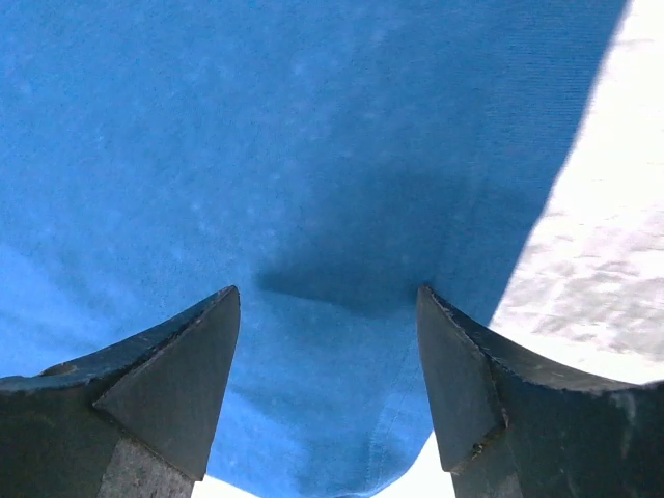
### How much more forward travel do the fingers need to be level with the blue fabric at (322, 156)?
0.9 in

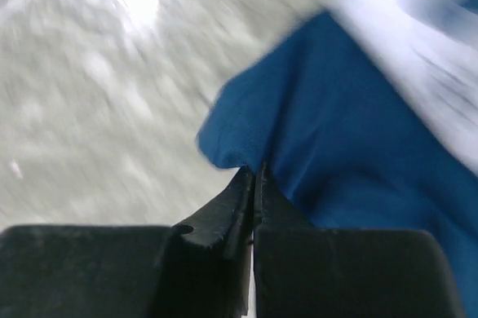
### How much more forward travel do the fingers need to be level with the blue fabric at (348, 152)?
1.2 in

